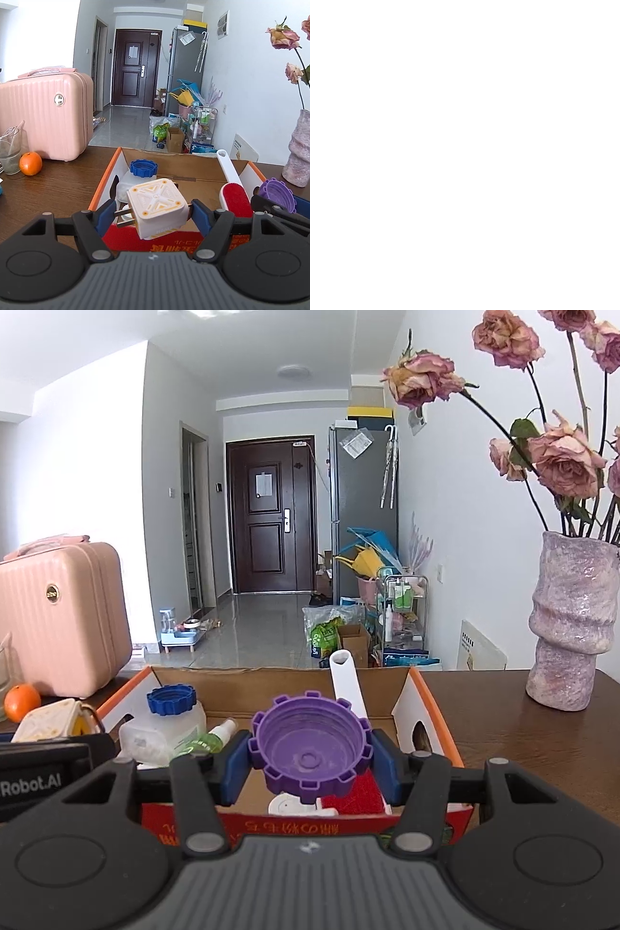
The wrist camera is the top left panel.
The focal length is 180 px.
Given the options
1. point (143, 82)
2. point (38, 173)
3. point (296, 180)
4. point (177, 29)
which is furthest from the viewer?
point (143, 82)

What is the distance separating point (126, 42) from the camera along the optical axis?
3.91 metres

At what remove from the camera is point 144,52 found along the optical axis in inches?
158.76

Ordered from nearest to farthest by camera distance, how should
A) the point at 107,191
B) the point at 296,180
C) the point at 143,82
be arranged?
the point at 107,191, the point at 296,180, the point at 143,82

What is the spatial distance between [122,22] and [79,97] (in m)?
4.65

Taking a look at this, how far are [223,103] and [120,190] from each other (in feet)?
5.86

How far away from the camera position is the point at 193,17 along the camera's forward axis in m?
2.71

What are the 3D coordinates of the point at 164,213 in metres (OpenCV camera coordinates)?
(0.007, 0.042, 0.125)

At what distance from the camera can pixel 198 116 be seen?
6.227ft

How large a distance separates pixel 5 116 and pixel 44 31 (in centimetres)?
271.1

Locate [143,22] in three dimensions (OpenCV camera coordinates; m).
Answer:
(-0.282, -3.366, 3.619)

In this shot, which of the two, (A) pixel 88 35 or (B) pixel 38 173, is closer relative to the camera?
(B) pixel 38 173

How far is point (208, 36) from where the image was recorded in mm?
2344

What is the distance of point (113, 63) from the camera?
163.74 inches

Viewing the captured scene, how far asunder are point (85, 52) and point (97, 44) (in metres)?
0.87

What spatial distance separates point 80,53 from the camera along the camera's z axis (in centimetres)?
234.7

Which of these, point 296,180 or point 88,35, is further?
point 88,35

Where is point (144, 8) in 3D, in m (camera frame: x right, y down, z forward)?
(-0.264, -3.590, 3.255)

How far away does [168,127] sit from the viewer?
2568mm

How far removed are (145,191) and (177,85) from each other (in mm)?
2822

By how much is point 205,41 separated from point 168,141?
5.847 feet

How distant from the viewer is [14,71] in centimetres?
210.1

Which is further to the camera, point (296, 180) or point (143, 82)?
point (143, 82)
